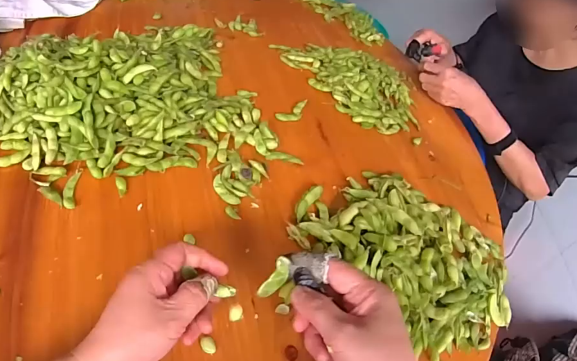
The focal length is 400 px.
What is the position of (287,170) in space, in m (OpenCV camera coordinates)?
(-0.002, -0.012, 0.490)

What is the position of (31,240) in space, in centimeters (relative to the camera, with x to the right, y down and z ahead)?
(-25.5, 5.3, 33.3)

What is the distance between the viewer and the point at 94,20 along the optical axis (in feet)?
2.143

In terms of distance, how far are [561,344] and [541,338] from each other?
144 millimetres

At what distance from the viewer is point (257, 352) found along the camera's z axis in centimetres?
33.2

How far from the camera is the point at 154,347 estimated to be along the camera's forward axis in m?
0.241

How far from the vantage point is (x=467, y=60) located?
93.3 centimetres

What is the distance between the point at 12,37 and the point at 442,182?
769 mm

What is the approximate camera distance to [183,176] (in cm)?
43.9

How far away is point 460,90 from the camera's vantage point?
0.698 m

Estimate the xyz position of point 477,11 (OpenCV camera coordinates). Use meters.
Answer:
(1.402, -1.257, 2.449)

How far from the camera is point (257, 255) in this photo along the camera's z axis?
15.53 inches

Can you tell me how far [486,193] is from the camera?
611mm

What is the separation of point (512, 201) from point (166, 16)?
89.1 cm

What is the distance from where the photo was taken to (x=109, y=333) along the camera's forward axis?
0.234m
